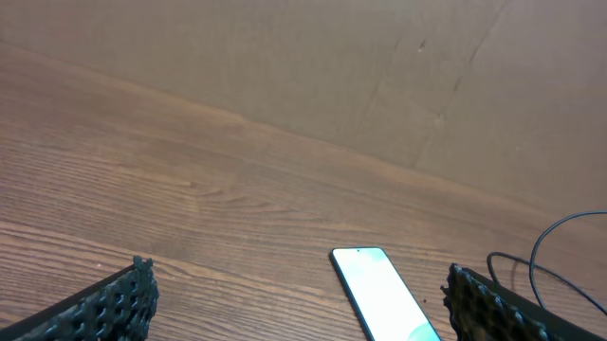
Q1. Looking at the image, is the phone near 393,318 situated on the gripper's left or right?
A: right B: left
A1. A

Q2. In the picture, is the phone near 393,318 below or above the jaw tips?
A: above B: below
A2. B

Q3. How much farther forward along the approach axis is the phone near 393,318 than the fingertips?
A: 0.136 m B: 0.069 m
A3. A

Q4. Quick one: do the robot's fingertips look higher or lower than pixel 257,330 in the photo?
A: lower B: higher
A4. B

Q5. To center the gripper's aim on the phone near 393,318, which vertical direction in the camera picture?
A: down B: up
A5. A

